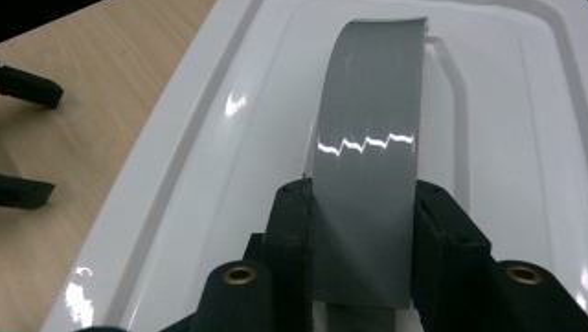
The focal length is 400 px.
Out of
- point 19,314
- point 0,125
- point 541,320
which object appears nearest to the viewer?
point 541,320

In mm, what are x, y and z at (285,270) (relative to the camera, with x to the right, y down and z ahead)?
(-1, 19, 70)

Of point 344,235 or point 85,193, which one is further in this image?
point 85,193

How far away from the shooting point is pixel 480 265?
0.07 m

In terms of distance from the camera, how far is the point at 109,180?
0.29 metres

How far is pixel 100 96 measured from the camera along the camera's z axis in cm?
34.5

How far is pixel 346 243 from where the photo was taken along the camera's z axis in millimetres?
92

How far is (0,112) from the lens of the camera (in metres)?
0.34

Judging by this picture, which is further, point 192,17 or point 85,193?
point 192,17

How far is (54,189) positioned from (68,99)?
89 millimetres

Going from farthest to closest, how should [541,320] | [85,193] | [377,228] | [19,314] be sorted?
[85,193] > [19,314] > [377,228] > [541,320]

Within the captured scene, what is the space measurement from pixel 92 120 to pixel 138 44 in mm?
91

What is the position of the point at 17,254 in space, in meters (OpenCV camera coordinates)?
(-0.177, 0.057, 0.266)

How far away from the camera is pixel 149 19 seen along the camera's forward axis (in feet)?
1.32

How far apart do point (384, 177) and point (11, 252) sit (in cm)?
27.4

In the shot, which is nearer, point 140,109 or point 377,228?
point 377,228

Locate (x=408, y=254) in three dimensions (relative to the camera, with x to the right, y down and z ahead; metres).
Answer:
(0.026, 0.020, 0.089)

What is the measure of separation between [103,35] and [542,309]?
42.3 centimetres

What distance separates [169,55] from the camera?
369 millimetres

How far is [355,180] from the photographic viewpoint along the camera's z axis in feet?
0.31

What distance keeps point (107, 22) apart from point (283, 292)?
1.337ft

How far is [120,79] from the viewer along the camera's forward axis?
0.35 meters
